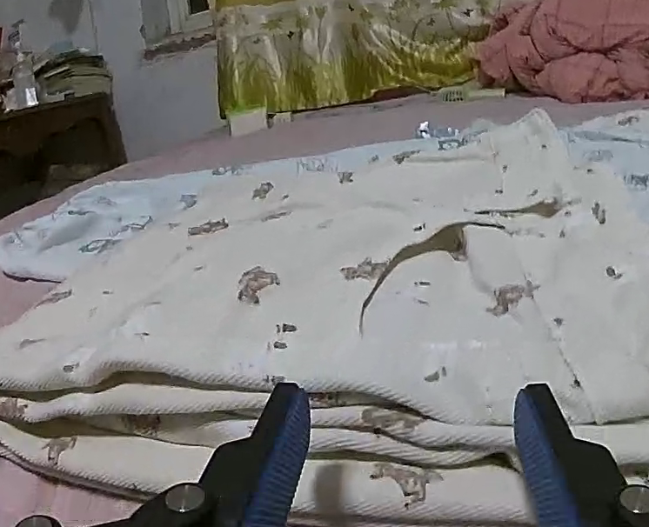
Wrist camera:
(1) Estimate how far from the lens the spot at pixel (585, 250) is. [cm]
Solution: Looks like 19.6 centimetres.
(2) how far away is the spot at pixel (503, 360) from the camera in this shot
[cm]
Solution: About 15.3 centimetres.
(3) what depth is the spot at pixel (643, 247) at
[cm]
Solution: It's 18.4 centimetres away.
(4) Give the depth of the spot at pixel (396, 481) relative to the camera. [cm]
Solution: 14.0 centimetres, roughly.
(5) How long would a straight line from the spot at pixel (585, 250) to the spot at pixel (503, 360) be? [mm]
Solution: Just about 74 millimetres.
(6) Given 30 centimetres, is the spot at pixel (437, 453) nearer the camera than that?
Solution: yes
